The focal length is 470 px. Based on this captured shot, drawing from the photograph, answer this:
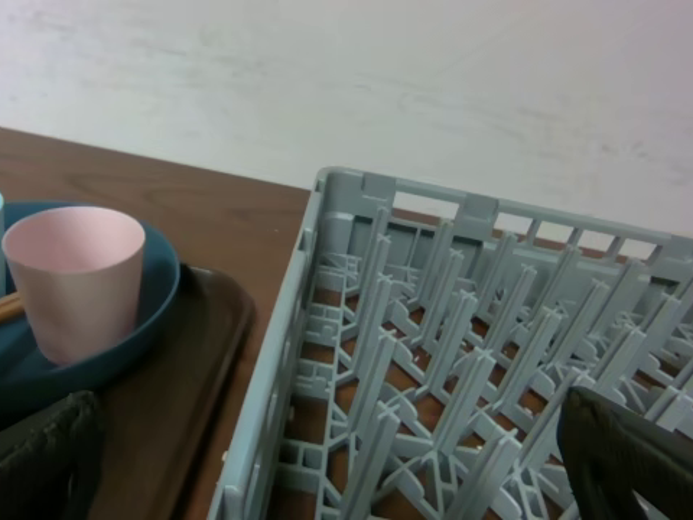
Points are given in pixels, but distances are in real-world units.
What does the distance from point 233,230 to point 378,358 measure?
11.30 inches

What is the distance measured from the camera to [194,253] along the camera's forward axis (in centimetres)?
43.2

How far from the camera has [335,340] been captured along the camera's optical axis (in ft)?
1.12

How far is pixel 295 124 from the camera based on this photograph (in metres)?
0.57

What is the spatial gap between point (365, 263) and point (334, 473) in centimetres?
18.4

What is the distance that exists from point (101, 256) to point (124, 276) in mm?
55

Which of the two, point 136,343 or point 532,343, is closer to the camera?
point 136,343

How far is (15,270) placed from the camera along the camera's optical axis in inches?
9.32

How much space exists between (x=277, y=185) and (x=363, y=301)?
0.951 ft

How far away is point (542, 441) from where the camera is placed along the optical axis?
0.905 ft

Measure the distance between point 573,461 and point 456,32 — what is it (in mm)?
511

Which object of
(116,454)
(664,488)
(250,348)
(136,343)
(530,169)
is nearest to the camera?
(664,488)

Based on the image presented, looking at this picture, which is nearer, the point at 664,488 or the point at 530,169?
the point at 664,488

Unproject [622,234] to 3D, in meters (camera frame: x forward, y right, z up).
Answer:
(0.406, 0.232, 0.021)

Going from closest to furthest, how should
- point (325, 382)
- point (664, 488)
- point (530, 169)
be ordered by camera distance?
point (664, 488) < point (325, 382) < point (530, 169)

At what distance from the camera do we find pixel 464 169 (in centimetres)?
58.6

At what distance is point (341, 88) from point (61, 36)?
0.34 metres

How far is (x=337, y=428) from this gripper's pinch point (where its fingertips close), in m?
0.19

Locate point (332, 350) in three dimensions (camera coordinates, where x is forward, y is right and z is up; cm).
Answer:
(34.0, -1.0, -6.5)

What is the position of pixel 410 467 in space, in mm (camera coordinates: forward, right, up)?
(256, 35, -113)

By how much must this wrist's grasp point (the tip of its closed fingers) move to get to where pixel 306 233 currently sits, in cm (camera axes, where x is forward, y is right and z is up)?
(19.3, -1.9, 5.1)

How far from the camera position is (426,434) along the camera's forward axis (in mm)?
288

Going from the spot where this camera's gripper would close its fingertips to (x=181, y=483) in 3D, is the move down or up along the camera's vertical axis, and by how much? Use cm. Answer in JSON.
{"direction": "down", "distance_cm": 8.2}

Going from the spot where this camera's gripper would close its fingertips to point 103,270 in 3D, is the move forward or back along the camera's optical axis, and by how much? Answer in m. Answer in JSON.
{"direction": "forward", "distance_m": 0.148}

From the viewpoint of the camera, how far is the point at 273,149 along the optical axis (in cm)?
58.5

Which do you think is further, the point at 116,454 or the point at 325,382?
the point at 325,382

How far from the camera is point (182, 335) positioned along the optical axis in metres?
0.33
